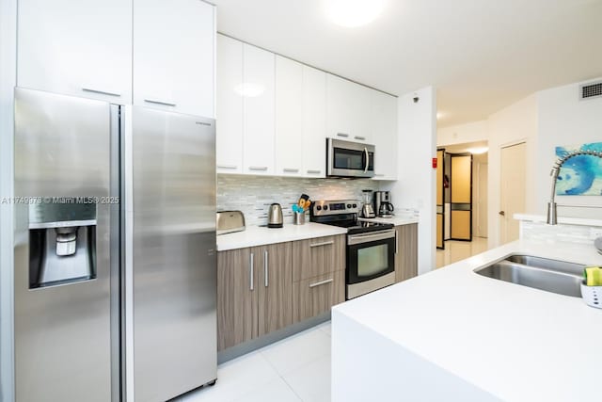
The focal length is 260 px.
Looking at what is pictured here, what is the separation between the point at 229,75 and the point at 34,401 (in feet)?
7.17

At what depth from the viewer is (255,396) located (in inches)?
61.9

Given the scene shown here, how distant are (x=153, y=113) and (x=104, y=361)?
1275 mm

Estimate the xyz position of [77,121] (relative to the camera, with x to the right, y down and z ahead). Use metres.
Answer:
(-1.03, -0.36, 1.20)

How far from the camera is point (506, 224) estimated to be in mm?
4230

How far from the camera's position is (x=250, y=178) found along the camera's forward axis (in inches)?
100

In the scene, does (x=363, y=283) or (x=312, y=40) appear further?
(x=363, y=283)

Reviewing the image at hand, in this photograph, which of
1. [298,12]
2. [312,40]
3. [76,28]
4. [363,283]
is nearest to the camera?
[76,28]

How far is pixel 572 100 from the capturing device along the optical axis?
123 inches

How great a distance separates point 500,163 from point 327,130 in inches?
131

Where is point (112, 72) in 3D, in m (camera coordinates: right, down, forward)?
(-1.01, -0.69, 1.40)

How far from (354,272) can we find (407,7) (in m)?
2.11

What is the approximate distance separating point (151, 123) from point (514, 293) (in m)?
1.79

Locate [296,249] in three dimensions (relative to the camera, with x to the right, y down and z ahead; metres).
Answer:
(-0.03, 0.39, 2.10)

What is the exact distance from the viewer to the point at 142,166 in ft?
4.43

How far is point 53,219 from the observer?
1147 mm

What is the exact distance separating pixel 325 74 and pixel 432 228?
7.00ft

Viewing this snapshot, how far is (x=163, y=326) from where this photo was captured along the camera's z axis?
4.68 ft

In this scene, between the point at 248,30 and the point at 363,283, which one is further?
the point at 363,283

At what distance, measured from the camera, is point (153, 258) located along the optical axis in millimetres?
1386

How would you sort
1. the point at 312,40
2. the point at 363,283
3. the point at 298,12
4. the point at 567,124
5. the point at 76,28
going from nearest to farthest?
the point at 76,28, the point at 298,12, the point at 312,40, the point at 363,283, the point at 567,124

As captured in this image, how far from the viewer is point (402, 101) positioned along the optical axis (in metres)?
3.41

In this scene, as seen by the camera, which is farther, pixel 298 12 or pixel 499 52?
pixel 499 52
